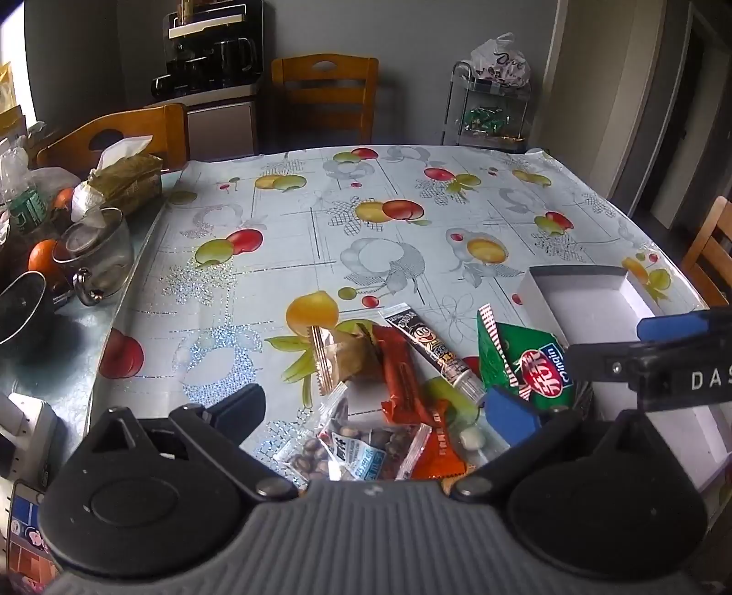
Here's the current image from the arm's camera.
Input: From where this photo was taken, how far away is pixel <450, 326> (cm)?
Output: 34.0 centimeters
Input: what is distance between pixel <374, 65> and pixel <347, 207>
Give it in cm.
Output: 103.4 centimeters
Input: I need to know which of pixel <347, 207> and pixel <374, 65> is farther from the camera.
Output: pixel <374, 65>
